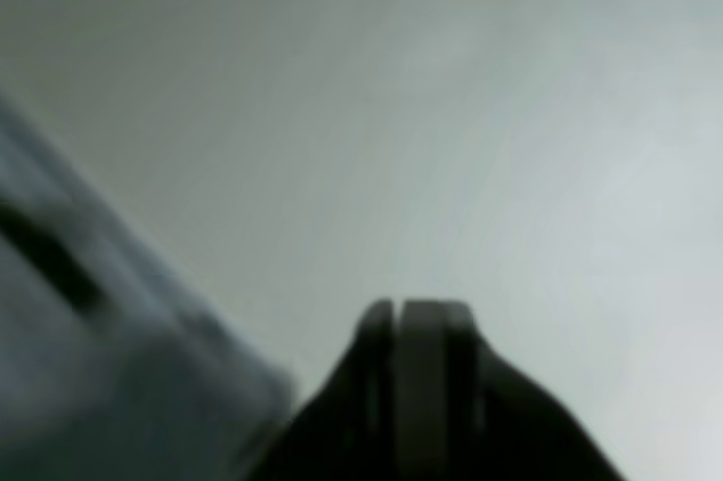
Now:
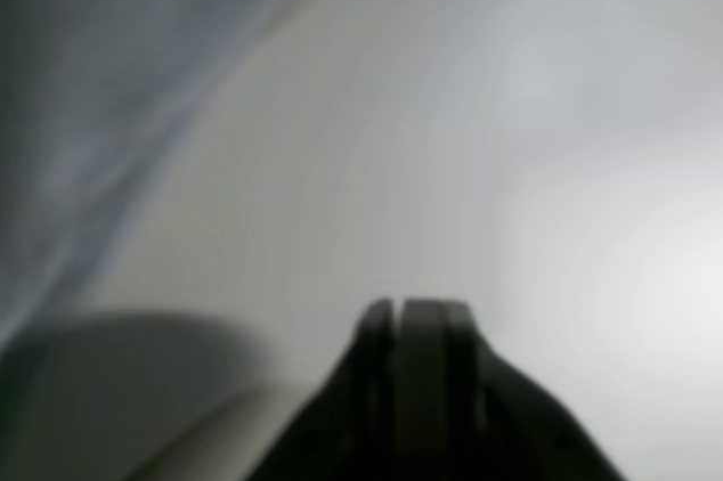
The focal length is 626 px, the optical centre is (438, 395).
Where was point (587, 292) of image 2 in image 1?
out of view
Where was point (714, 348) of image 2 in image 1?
out of view
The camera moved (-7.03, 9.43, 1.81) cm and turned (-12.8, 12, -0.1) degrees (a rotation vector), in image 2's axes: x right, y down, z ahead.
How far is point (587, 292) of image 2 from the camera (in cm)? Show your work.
Match in image 1: out of view, so can't triangulate
Estimated depth ≈ 13.6 cm
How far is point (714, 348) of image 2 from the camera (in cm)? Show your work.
Match in image 1: out of view, so can't triangulate
Estimated depth ≈ 15.1 cm
